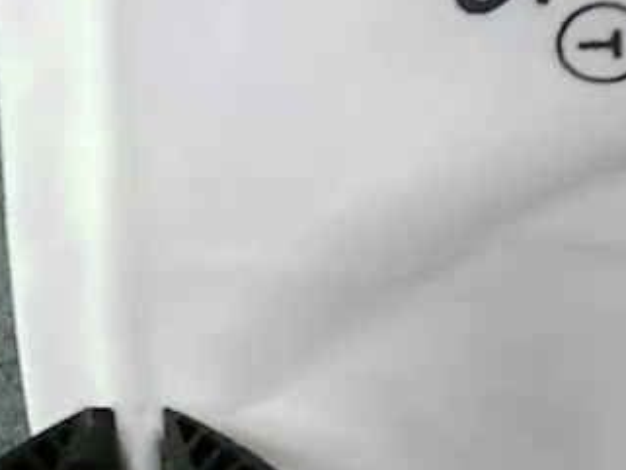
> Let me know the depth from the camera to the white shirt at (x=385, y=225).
approx. 13.6 cm
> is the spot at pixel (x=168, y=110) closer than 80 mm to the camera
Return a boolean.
false
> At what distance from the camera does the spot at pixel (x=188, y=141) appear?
approx. 13.3 cm
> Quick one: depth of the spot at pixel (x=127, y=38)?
approx. 12.9 cm
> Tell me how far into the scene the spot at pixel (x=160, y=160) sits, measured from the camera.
approx. 13.3 cm
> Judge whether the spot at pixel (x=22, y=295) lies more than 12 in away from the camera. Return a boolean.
false
